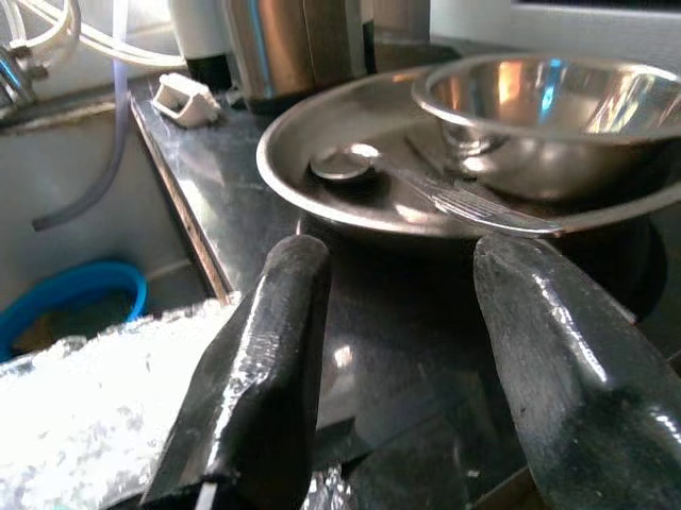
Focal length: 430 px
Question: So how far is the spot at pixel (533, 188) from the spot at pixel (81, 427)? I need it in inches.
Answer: 7

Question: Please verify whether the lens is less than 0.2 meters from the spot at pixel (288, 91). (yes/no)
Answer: no

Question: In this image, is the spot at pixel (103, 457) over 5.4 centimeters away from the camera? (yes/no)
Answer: yes

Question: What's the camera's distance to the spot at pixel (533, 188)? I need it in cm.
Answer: 17

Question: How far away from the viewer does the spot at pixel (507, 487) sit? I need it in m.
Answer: 0.10

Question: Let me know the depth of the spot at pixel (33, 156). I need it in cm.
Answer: 43

